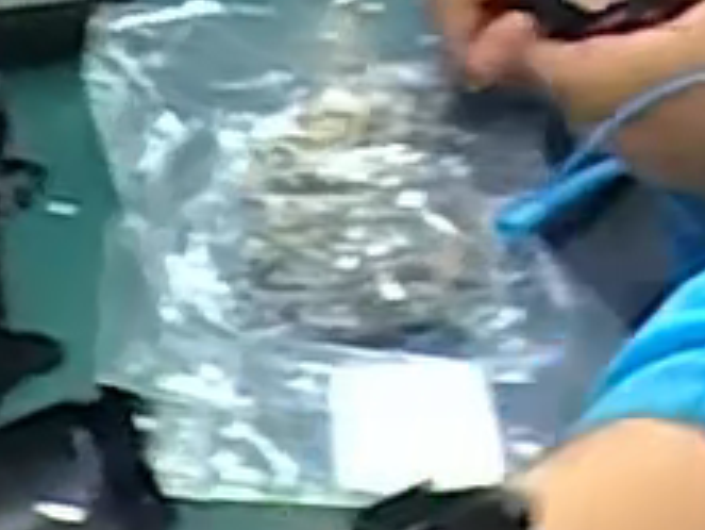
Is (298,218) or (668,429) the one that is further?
(298,218)

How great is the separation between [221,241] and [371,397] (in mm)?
121

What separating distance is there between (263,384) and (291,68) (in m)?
0.245

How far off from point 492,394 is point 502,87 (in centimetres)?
22.0

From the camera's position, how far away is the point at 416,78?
830 millimetres

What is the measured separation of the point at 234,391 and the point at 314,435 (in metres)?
0.029

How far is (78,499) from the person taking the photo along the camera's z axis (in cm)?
57.7

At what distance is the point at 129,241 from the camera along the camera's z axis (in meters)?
0.683

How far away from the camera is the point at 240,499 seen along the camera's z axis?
0.582 m

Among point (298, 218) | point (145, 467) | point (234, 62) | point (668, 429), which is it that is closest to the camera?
point (668, 429)

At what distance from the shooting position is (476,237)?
2.327 ft

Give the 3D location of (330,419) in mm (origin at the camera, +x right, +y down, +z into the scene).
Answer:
(-7, 48, 614)

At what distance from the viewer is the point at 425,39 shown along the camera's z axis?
2.778 ft

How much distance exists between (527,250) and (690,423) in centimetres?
33.0

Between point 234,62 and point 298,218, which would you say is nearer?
point 298,218

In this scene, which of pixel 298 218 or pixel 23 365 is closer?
pixel 23 365

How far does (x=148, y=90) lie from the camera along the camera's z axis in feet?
2.556

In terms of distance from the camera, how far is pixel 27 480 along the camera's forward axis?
573mm

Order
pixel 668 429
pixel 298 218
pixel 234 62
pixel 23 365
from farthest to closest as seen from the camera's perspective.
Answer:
pixel 234 62 → pixel 298 218 → pixel 23 365 → pixel 668 429

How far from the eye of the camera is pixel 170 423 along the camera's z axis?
596 millimetres

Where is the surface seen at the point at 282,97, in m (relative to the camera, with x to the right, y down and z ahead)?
(-0.029, -0.069, 0.813)

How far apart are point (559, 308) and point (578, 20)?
99 mm

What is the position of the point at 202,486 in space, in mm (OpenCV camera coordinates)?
(-44, 65, 581)
